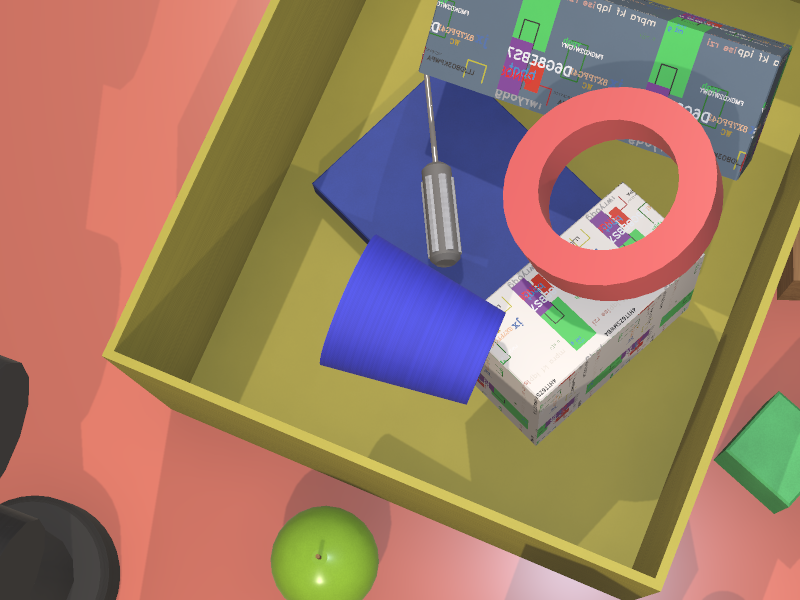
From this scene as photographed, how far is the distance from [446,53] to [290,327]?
196 millimetres

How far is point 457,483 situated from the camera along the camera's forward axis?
2.894 ft

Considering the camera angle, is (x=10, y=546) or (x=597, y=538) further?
(x=597, y=538)

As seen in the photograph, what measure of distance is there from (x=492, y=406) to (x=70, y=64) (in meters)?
0.358

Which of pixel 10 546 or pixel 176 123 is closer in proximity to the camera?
pixel 10 546

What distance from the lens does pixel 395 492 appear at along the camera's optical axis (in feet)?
2.610

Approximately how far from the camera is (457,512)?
2.464 ft

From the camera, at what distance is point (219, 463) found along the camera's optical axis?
2.939 ft

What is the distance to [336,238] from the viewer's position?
92.2 cm

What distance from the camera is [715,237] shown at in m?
0.908

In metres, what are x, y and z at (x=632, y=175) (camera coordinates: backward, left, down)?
(-0.921, -0.146, -0.078)

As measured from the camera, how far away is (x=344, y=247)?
920 millimetres

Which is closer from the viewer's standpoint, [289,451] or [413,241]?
[289,451]

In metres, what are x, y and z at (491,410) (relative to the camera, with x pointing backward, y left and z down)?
(-0.891, -0.056, 0.067)

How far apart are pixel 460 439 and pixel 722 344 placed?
166 mm

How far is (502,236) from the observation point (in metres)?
0.894

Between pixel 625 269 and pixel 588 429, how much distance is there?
15.8cm

